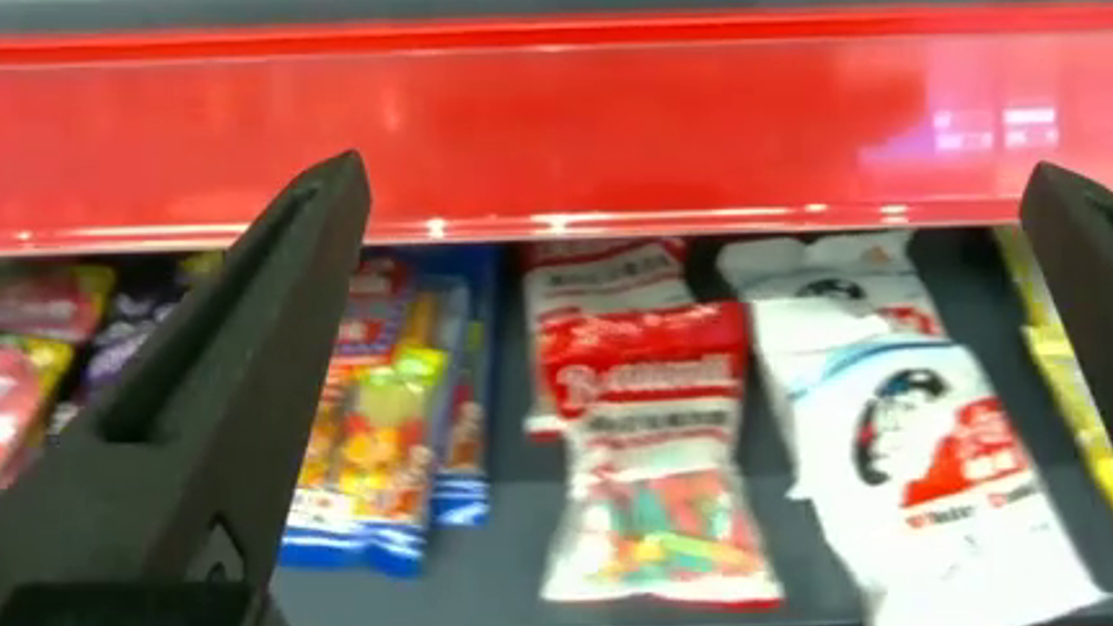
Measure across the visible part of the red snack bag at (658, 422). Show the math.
Actual size ≈ 16.4 cm
Opposite edges: (656, 312), (662, 599)
Size in pixels = sqrt((662 - 656)^2 + (599 - 312)^2) = 287 px
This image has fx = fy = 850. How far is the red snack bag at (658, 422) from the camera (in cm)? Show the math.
Depth = focal length * actual size / size in pixels = 850 * 16.4 / 287 = 48.6 cm
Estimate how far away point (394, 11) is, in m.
0.145
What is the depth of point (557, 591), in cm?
45.0
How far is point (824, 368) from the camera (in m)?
0.470
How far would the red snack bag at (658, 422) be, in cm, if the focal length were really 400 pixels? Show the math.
Depth = focal length * actual size / size in pixels = 400 * 16.4 / 287 = 22.9 cm
